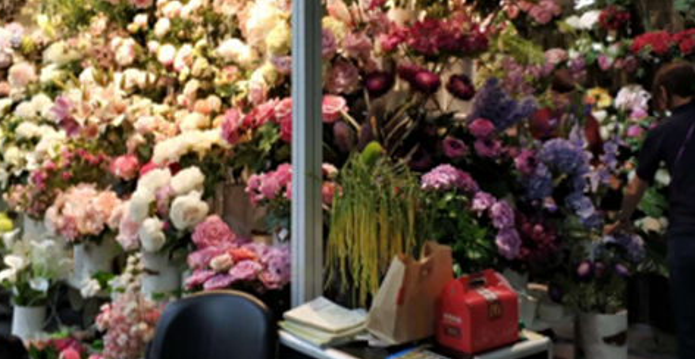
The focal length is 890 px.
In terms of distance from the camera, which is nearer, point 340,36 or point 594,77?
point 340,36

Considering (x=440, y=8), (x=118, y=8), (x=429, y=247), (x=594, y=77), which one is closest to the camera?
(x=429, y=247)

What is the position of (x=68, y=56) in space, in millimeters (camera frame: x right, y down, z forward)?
(-1333, -586, 4235)

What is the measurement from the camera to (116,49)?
3957mm

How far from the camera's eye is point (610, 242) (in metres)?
3.80

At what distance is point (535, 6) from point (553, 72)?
825mm

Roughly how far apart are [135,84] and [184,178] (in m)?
0.90

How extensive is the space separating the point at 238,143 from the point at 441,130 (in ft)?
2.39

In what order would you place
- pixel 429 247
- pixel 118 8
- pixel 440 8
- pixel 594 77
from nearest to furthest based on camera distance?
pixel 429 247 < pixel 440 8 < pixel 118 8 < pixel 594 77

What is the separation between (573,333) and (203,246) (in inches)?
67.3

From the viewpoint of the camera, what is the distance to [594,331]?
3.69 metres

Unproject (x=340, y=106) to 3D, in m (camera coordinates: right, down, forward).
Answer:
(-0.02, -0.24, 2.98)

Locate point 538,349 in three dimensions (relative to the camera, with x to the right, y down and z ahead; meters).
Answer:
(0.56, 0.49, 2.60)

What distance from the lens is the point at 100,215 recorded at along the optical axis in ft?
11.8

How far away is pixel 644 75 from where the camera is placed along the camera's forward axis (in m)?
5.08

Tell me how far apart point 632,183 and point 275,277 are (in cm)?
169

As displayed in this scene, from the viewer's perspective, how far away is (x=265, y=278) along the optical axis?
2878 mm

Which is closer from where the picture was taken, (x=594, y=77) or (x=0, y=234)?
(x=0, y=234)

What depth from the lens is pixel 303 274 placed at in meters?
2.83

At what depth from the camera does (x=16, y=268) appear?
3.96 meters

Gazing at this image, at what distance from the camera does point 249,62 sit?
3.37 m

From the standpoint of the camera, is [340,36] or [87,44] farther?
[87,44]

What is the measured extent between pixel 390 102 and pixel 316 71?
494 millimetres
